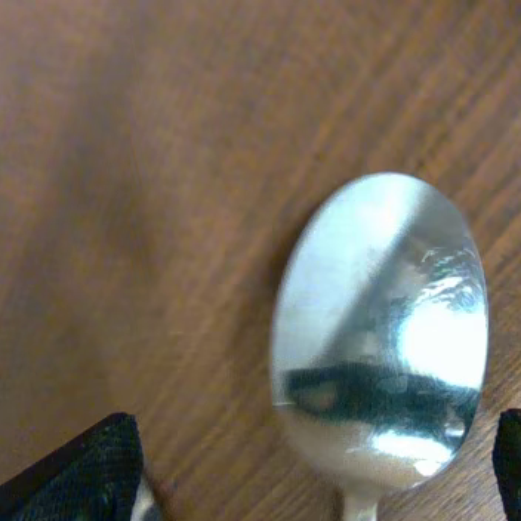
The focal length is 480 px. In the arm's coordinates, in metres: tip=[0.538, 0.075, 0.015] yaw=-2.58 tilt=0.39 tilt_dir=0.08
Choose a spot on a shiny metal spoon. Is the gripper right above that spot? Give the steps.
Shiny metal spoon: at (381, 316)
Where the gripper would land: (324, 423)
Offset right in the image ≈ 0.009 m
Offset up in the image ≈ 0.024 m
Image right, in the arm's axes = (cos(yaw), sin(yaw)) = (cos(-2.58), sin(-2.58)) = (-0.846, -0.533)
Image up, in the arm's axes = (-sin(yaw), cos(yaw)) = (0.533, -0.846)
Move = offset right × image right + offset up × image up = 0.009 × (-0.846, -0.533) + 0.024 × (0.533, -0.846) = (0.005, -0.025) m
Target = tip + move = (0.538, 0.075) + (0.005, -0.025) = (0.543, 0.050) m
Distance to move = √(0.005² + (-0.025)²) = 0.025 m
Lined up (within 0.02 m)? 0.025 ≥ 0.02, so no
